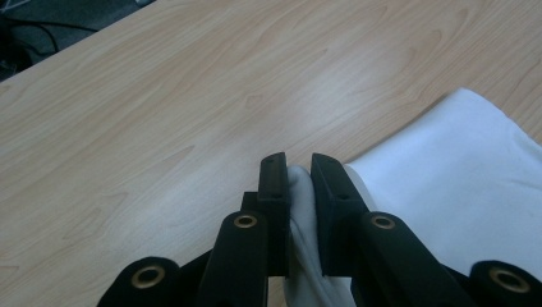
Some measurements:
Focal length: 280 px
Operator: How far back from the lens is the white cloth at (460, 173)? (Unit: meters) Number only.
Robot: 0.243
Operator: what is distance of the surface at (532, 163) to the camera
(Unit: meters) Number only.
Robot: 0.246
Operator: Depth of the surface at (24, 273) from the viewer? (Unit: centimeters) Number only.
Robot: 22.5
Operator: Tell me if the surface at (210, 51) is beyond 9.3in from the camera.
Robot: Yes
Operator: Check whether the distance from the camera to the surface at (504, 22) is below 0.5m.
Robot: Yes
